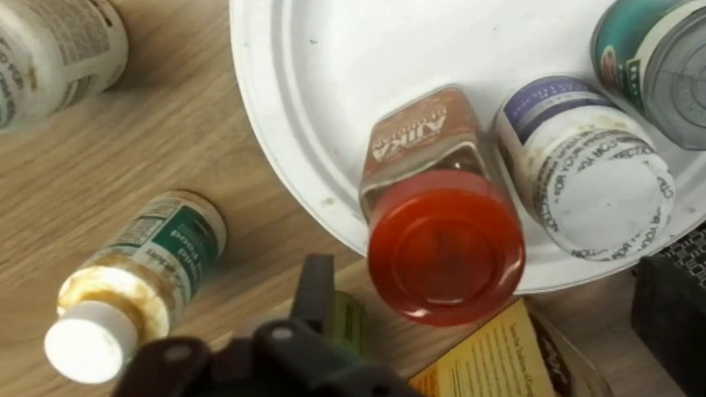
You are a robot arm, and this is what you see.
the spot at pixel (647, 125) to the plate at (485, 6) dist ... 83 mm
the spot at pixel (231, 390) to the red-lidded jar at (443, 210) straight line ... 66 mm
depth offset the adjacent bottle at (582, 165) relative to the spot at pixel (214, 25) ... -78 mm
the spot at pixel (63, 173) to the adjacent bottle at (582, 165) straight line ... 230 mm
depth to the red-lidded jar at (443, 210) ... 146 mm
